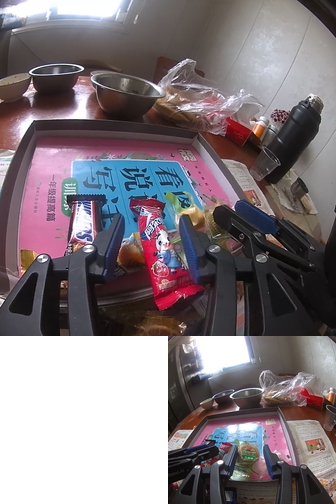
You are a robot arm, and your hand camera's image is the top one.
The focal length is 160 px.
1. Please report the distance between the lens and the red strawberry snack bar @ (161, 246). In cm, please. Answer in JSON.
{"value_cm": 10.6}
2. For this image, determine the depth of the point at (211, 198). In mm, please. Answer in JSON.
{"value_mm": 237}
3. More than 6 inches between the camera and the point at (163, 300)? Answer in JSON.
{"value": false}
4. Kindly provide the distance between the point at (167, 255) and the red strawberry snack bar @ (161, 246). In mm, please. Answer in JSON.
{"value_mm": 9}
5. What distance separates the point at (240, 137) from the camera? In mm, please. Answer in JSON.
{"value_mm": 470}
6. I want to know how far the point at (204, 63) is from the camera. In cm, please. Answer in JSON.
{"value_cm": 111.7}
